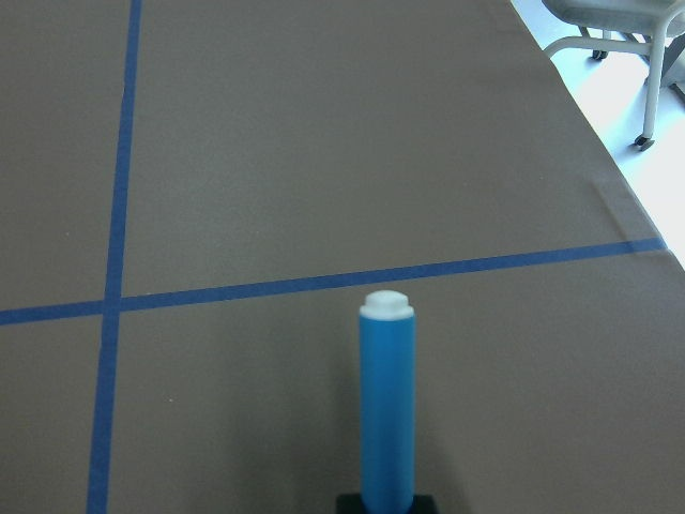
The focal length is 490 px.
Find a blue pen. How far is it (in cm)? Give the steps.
Location: (386, 315)
Endpoints: (361, 402), (413, 402)
Size in pixels = 413 - 361 = 52 px
True size ≈ 1.9 cm
Distance = focal length · true size / size in pixels = 490 · 1.9 / 52 = 17.9 cm
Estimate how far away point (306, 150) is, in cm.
40.2
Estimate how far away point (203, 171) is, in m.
0.38
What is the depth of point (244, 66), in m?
0.45
